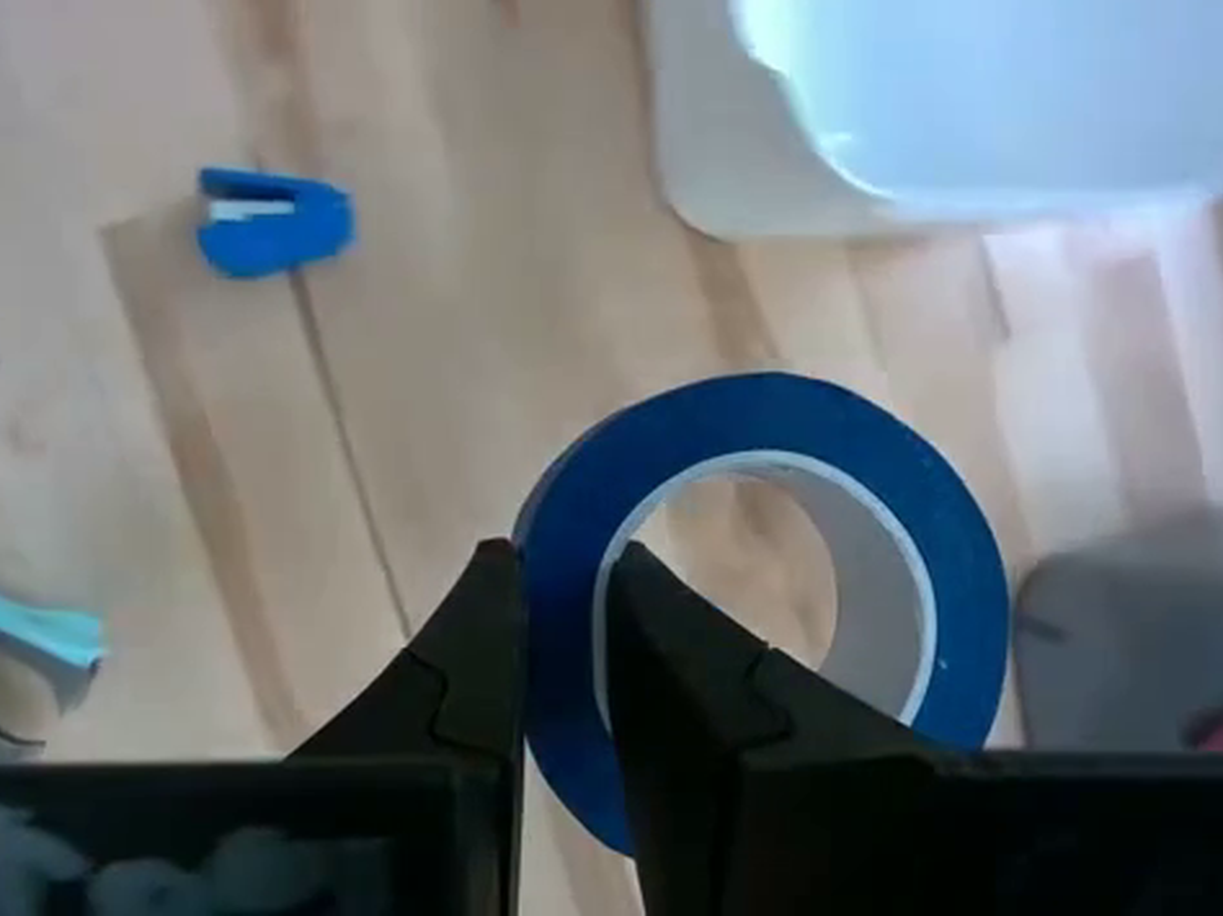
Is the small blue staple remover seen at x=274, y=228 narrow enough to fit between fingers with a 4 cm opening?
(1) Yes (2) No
(1) Yes
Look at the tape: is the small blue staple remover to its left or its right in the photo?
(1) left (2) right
(1) left
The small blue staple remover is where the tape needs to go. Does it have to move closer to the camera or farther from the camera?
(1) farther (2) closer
(1) farther
